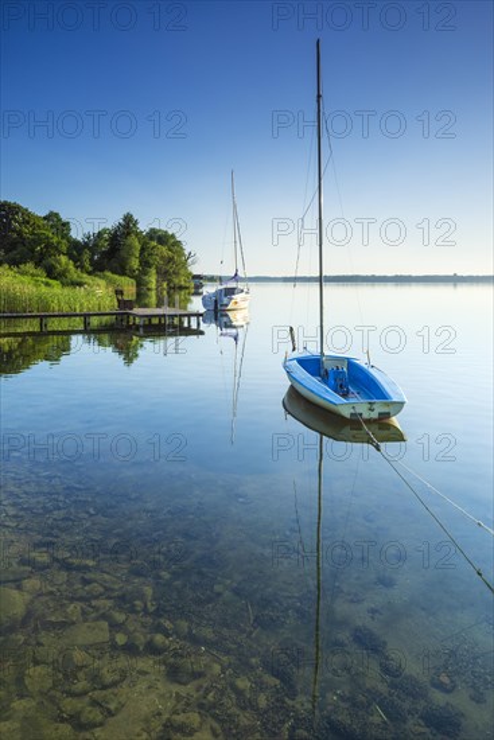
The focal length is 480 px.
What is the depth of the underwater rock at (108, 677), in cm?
477.3
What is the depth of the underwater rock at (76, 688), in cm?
463.7
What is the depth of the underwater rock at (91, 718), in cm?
431.6
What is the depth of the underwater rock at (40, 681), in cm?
473.0
